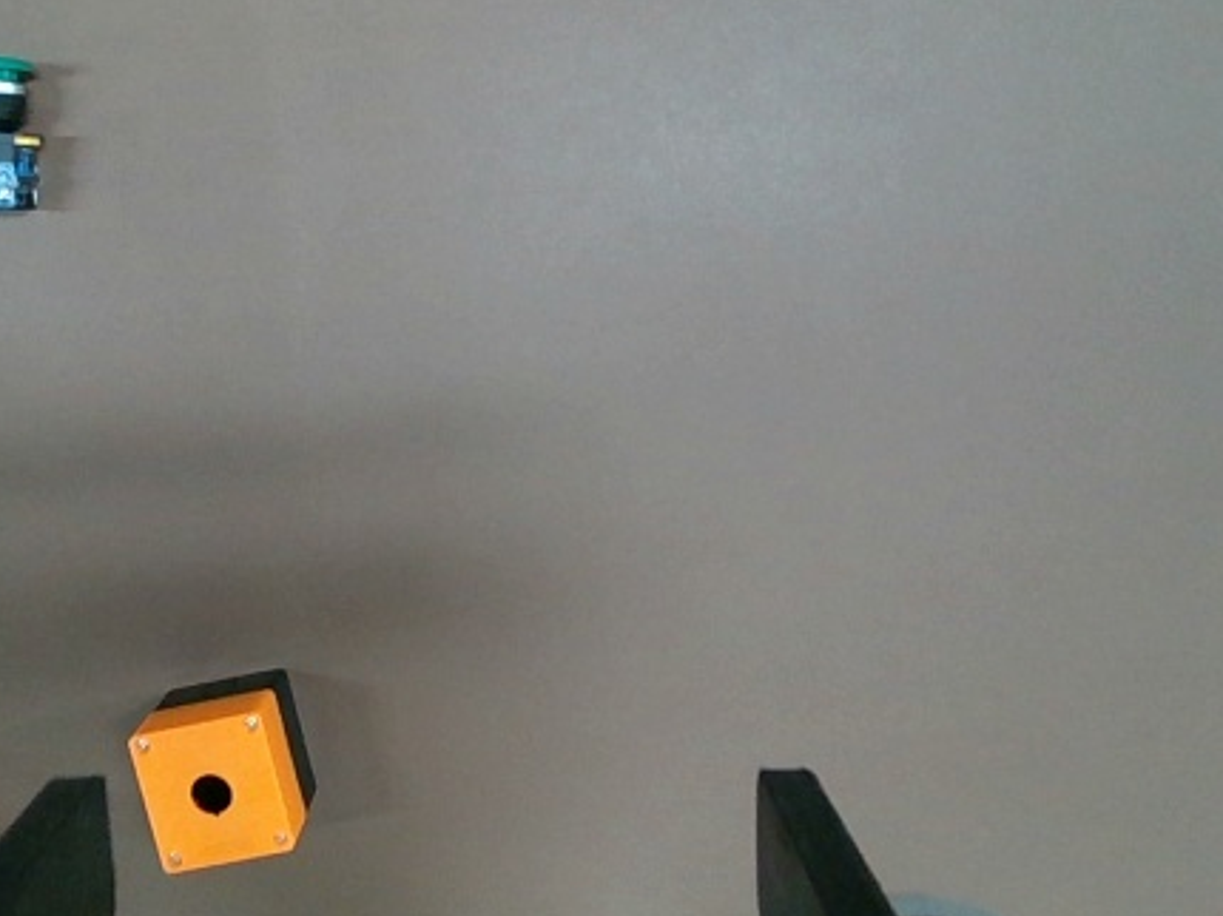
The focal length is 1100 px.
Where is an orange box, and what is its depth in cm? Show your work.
Location: (226, 778)
Opposite edges: (143, 793), (306, 751)
Span in the image = √((306 - 143)² + (793 - 751)²) = 168 px
Real span ≈ 8.7 cm
Depth = focal length × real span / span in the image = 1100 × 8.7 / 168 = 57.0 cm
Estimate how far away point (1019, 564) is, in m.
0.609
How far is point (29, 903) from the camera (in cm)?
12.4
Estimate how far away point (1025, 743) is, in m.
0.623
